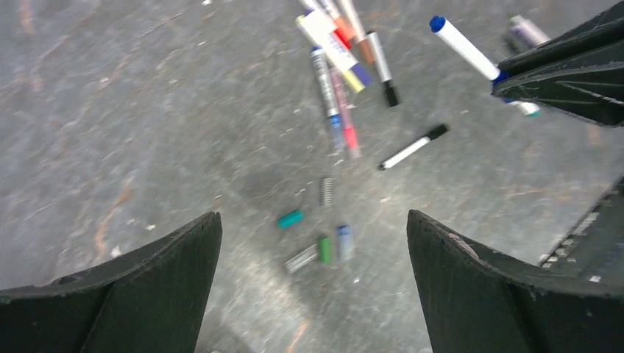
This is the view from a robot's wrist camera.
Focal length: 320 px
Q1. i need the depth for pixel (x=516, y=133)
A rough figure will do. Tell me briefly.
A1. 439 millimetres.

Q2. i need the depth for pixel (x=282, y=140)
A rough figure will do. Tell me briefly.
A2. 399 millimetres.

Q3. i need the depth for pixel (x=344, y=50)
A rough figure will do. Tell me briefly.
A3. 404 millimetres.

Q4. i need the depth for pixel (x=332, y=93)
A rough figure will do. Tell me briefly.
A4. 409 millimetres.

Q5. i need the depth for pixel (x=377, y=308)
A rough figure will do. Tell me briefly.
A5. 400 millimetres.

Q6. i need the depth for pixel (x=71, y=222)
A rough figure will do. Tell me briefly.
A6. 364 millimetres.

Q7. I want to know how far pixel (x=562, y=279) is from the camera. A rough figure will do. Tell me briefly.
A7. About 74 millimetres from the camera.

